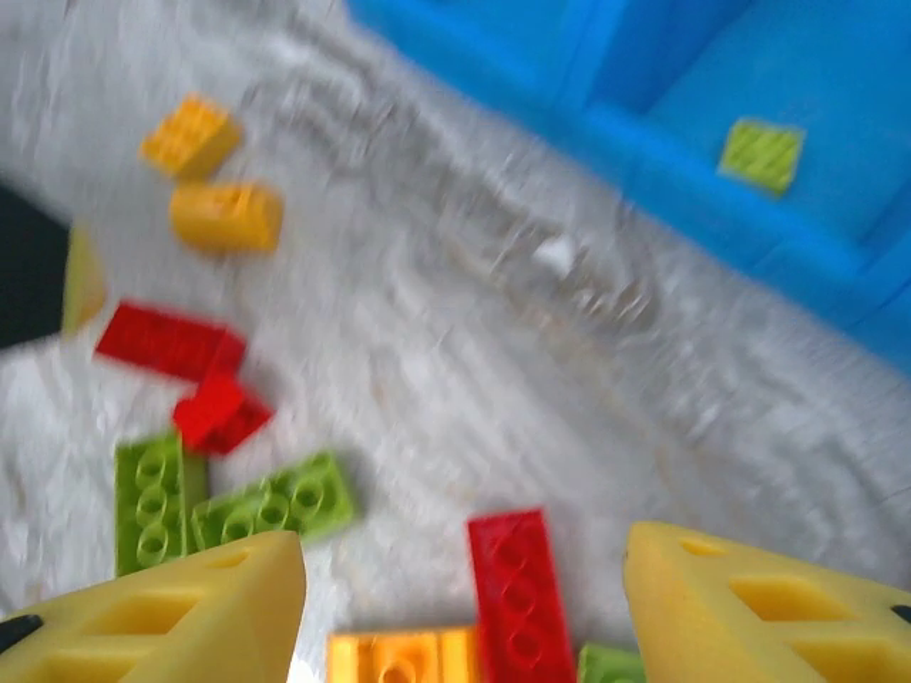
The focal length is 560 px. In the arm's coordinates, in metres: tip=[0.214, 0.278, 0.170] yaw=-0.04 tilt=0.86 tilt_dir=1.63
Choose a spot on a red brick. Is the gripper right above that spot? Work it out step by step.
Red brick: at (520, 592)
Where the gripper would land: (502, 570)
Error right in the picture: about 0.005 m
Error up in the picture: about -0.008 m
Picture right, in the arm's axes = (cos(yaw), sin(yaw)) = (cos(-0.04), sin(-0.04)) = (0.999, -0.040)
Picture up, in the arm's axes = (-sin(yaw), cos(yaw)) = (0.040, 0.999)
Move = error right * picture right + error up * picture up = 0.005 * (0.999, -0.040) + (-0.008) * (0.040, 0.999) = (0.005, -0.008) m
Target = tip + move = (0.214, 0.278) + (0.005, -0.008) = (0.219, 0.270) m
Length of the move = sqrt(0.005^2 + (-0.008)^2) = 0.009 m
Lined up (within 0.02 m)? 0.009 < 0.02, so yes
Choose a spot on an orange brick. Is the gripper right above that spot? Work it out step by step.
Orange brick: at (402, 658)
Where the gripper would land: (502, 570)
Error right in the picture: about -0.040 m
Error up in the picture: about -0.030 m
Picture right, in the arm's axes = (cos(yaw), sin(yaw)) = (cos(-0.04), sin(-0.04)) = (0.999, -0.040)
Picture up, in the arm's axes = (-sin(yaw), cos(yaw)) = (0.040, 0.999)
Move = error right * picture right + error up * picture up = -0.040 * (0.999, -0.040) + (-0.030) * (0.040, 0.999) = (-0.041, -0.028) m
Target = tip + move = (0.214, 0.278) + (-0.041, -0.028) = (0.173, 0.250) m
Length of the move = sqrt((-0.041)^2 + (-0.028)^2) = 0.050 m
Lined up (within 0.02 m)? 0.050 >= 0.02, so no
